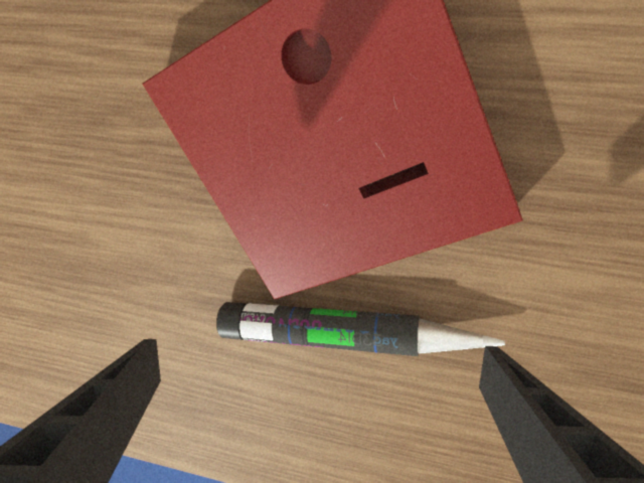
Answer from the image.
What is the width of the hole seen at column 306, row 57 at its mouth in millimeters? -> 15 millimetres
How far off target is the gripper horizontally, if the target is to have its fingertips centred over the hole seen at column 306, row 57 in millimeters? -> 83 millimetres
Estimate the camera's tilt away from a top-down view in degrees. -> 31°
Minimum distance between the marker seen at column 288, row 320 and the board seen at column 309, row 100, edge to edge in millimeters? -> 9 millimetres
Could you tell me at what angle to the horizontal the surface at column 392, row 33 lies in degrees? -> 0°
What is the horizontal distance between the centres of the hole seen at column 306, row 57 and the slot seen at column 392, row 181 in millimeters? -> 45 millimetres
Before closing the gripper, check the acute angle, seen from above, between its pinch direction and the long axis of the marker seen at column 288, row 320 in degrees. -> 6°
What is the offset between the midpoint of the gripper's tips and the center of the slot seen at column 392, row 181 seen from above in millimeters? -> 49 millimetres
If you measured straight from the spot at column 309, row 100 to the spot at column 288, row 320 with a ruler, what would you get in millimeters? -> 88 millimetres
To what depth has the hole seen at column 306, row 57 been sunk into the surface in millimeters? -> 6 millimetres
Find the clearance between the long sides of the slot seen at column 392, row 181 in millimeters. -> 4 millimetres
